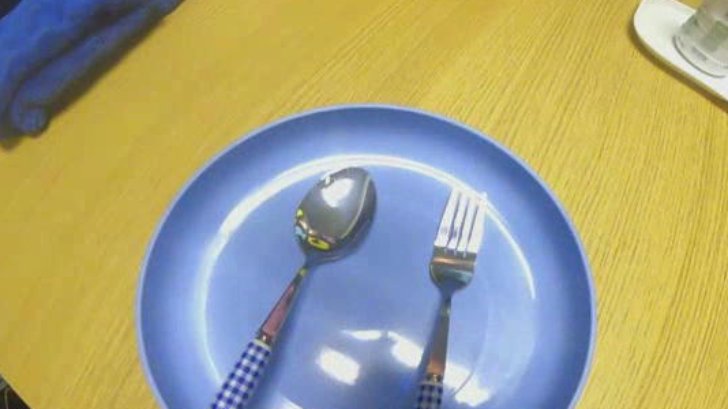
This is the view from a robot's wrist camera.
Question: what depth is the blue-and-white checked handle at (229, 406) at
Use a full sentence.
Answer: The photo places the blue-and-white checked handle at (229, 406) at a depth of 151mm.

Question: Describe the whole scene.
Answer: A round blue plate sits on a wood-grain table, with a metal spoon on its left and a metal fork on its right, both with checked handles. A blue, soft-looking item lies at the top left. At the top right, a clear container stands on a white tray-like object.

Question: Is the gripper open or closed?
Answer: Can't tell; no gripper is clearly visible.

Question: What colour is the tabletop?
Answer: The tabletop is a yellowish light-brown wood colour.

